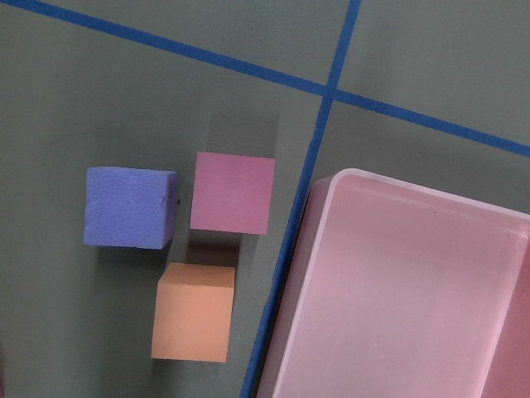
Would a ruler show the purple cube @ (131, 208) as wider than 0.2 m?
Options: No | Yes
No
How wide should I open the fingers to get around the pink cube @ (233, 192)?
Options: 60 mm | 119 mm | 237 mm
60 mm
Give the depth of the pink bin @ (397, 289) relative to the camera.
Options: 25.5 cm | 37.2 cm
37.2 cm
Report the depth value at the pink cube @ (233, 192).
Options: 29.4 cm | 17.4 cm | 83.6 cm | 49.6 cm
29.4 cm
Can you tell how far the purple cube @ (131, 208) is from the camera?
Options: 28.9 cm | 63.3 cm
28.9 cm
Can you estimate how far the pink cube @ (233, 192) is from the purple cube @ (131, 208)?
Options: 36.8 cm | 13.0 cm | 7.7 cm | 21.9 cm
7.7 cm
